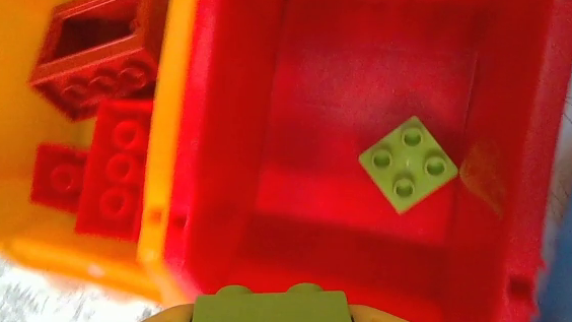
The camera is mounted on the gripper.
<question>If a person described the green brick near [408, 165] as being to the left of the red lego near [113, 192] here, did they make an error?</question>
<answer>yes</answer>
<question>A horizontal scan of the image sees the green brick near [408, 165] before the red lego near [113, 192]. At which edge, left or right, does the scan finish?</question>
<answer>left</answer>
